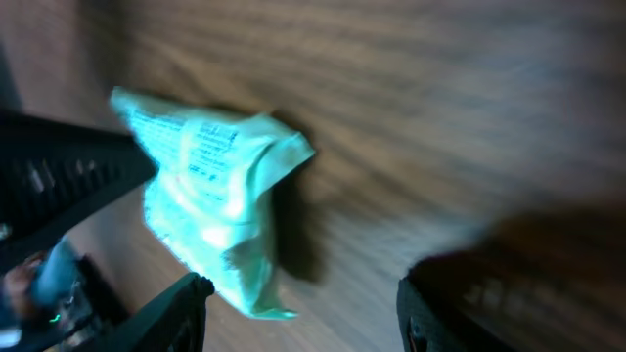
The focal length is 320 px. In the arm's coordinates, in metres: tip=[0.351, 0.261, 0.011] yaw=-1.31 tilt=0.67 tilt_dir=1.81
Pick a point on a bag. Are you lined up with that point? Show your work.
Bag: pixel (222, 154)
Spot straight below the gripper: (344, 258)
Offset right in the picture: about -0.036 m
Offset up in the picture: about 0.036 m
Picture right, in the arm's axes = (cos(yaw), sin(yaw)) = (cos(-1.31), sin(-1.31)) = (0.258, -0.966)
Picture up, in the arm's axes = (-sin(yaw), cos(yaw)) = (0.966, 0.258)
Move = offset right * picture right + offset up * picture up = -0.036 * (0.258, -0.966) + 0.036 * (0.966, 0.258) = (0.025, 0.044) m
Goal = tip + move = (0.351, 0.261) + (0.025, 0.044) = (0.376, 0.305) m
Length of the move = sqrt(0.025^2 + 0.044^2) = 0.051 m
Lined up (within 0.02 m)? 0.051 >= 0.02, so no
